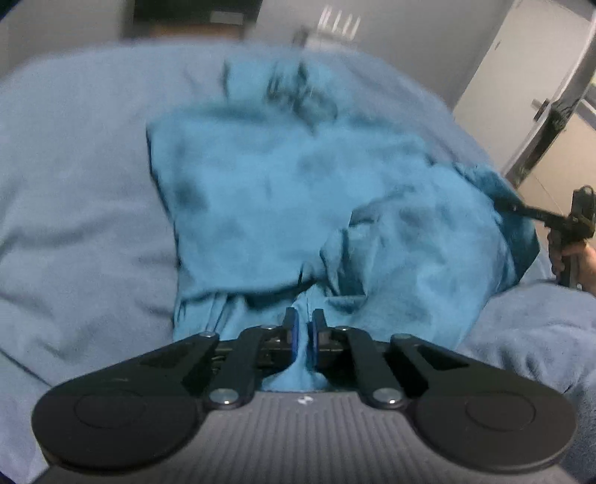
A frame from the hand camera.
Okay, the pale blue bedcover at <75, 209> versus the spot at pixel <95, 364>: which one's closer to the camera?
the spot at pixel <95, 364>
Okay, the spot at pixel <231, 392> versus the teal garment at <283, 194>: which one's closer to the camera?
the spot at pixel <231, 392>
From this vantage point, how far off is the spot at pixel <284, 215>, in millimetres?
about 334 mm
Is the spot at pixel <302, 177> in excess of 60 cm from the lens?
no
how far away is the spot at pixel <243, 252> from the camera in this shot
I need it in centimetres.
about 26.4 cm
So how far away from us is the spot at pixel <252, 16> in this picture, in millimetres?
about 1142 mm
